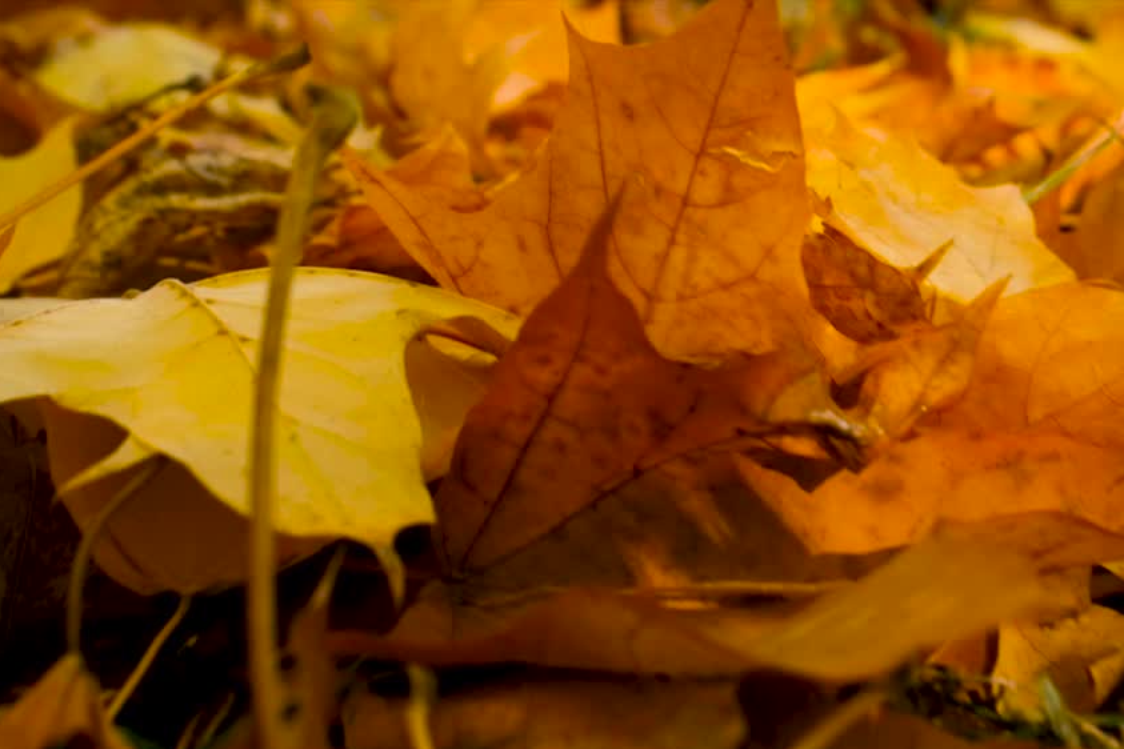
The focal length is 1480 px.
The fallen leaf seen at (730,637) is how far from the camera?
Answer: About 20 centimeters
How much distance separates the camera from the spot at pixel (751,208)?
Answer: About 26 centimeters
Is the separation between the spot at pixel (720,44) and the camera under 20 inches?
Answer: Yep
